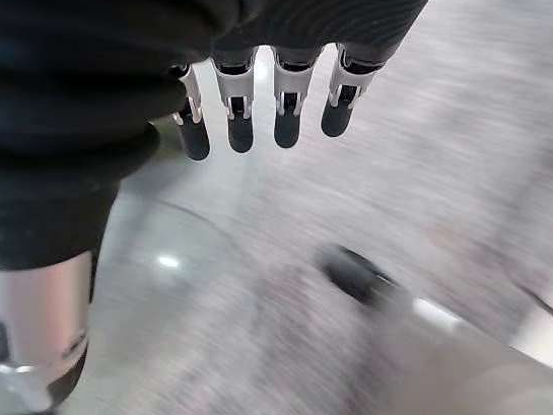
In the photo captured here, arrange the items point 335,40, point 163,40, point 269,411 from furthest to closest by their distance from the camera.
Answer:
point 269,411 → point 335,40 → point 163,40

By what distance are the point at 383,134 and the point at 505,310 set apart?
39.9 centimetres

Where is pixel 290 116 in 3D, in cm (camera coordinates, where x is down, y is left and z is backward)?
(-4.6, -0.7, -16.5)

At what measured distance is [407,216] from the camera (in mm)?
648

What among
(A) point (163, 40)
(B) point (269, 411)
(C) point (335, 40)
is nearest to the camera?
(A) point (163, 40)

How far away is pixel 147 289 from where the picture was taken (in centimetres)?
63.7

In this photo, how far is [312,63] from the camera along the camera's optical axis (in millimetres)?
136

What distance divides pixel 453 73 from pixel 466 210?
294 millimetres

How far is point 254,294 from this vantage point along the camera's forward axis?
0.626m

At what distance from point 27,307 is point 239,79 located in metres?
0.111

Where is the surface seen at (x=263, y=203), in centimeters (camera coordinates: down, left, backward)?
(-0.7, 2.8, -66.7)

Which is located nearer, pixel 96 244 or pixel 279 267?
pixel 96 244

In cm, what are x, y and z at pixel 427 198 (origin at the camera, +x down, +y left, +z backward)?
(-1.7, -29.5, -65.4)

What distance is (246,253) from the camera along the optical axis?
64.5 centimetres

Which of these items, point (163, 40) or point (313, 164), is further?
point (313, 164)

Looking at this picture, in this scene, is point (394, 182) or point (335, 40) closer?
point (335, 40)

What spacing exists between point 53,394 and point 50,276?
2.64 inches

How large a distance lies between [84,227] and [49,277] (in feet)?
0.040

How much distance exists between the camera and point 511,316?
0.609m

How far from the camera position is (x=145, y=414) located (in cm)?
58.7

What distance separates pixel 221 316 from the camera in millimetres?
620

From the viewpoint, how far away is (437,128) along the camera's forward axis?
0.684 metres

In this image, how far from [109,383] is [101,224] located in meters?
0.697
